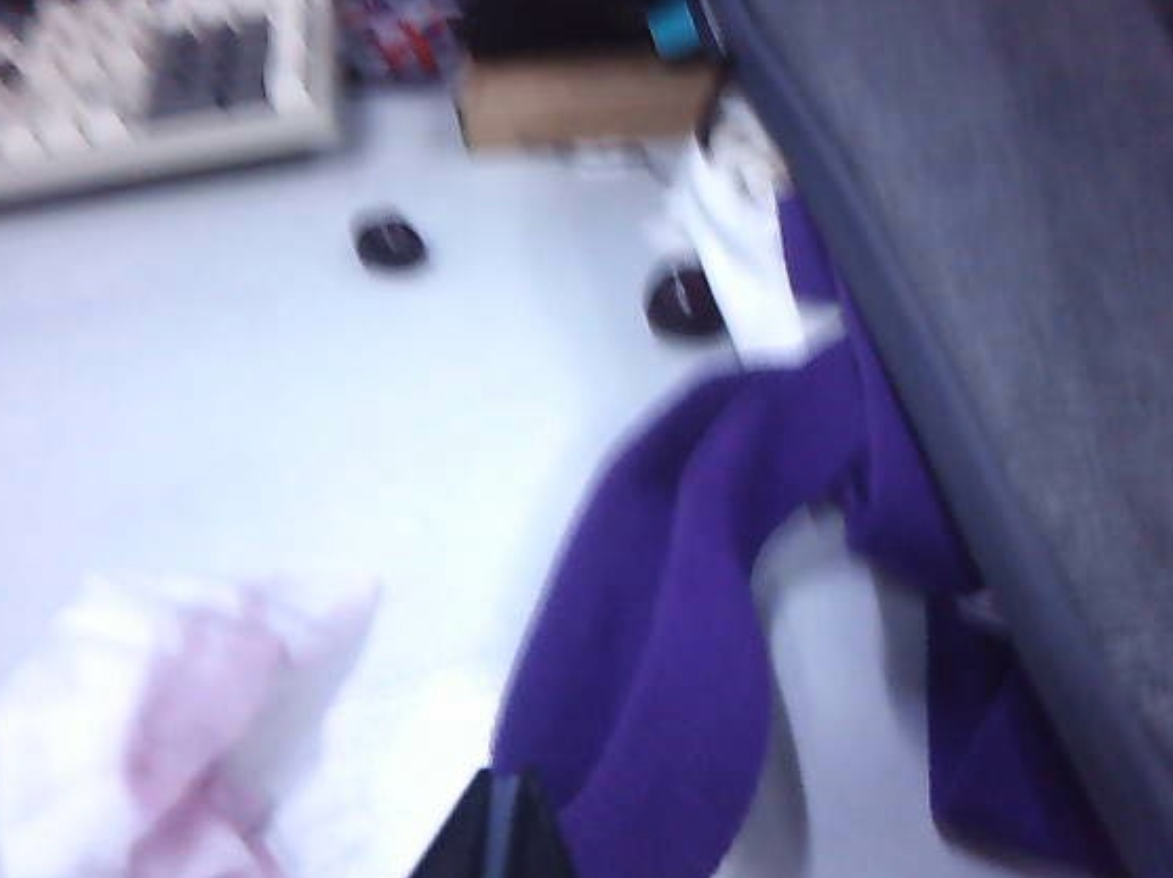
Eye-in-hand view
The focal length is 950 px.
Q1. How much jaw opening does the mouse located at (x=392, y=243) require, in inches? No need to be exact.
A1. 1 inch

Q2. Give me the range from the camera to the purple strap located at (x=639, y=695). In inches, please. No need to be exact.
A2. 7 inches

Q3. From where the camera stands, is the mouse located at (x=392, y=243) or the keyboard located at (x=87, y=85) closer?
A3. The mouse

